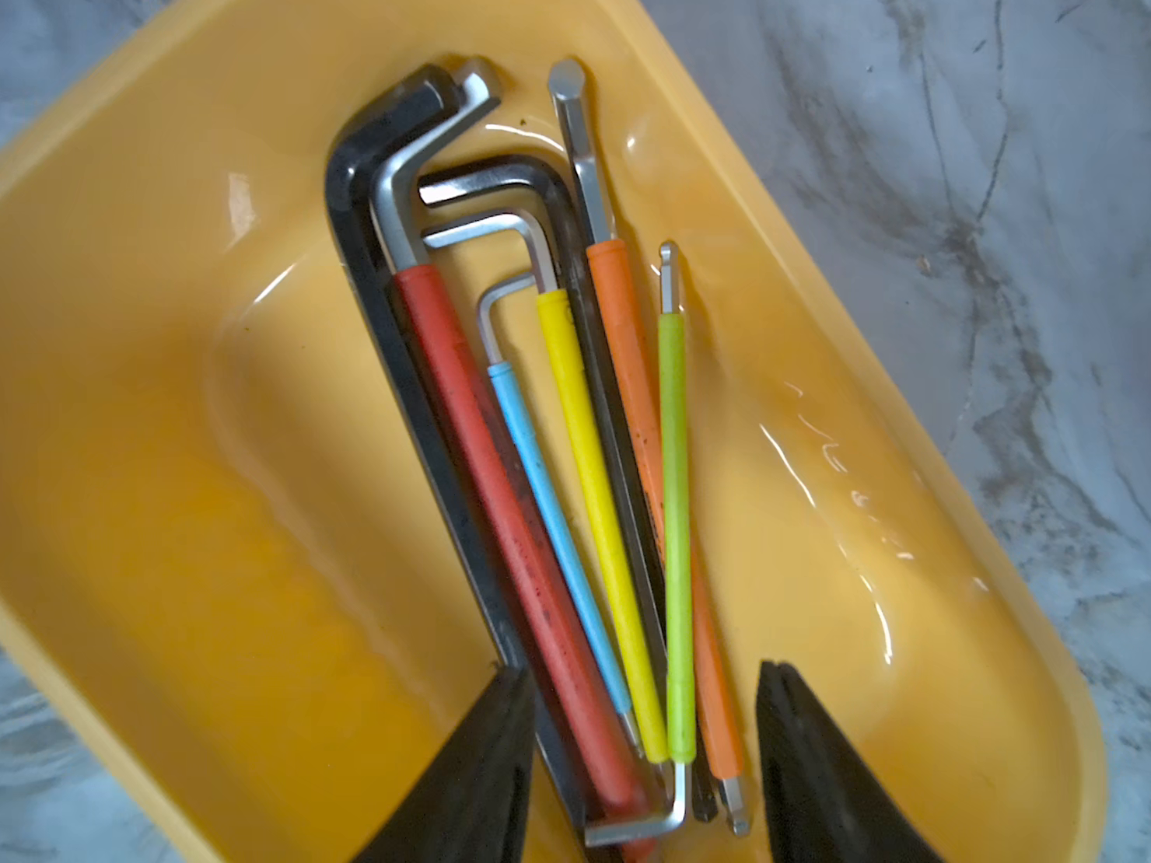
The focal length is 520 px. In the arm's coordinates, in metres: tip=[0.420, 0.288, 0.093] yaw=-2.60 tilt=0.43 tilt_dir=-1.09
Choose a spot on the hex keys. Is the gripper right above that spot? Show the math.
Hex keys: pixel (599, 495)
Where the gripper would land: (646, 565)
Offset right in the picture ≈ -0.015 m
Offset up in the picture ≈ 0.020 m
Picture right, in the arm's axes = (cos(yaw), sin(yaw)) = (cos(-2.60), sin(-2.60)) = (-0.857, -0.516)
Picture up, in the arm's axes = (-sin(yaw), cos(yaw)) = (0.516, -0.857)
Move = offset right * picture right + offset up * picture up = -0.015 * (-0.857, -0.516) + 0.020 * (0.516, -0.857) = (0.023, -0.009) m
Target = tip + move = (0.420, 0.288) + (0.023, -0.009) = (0.443, 0.279) m
Length of the move = sqrt(0.023^2 + (-0.009)^2) = 0.025 m
Lined up (within 0.02 m)? 0.025 >= 0.02, so no
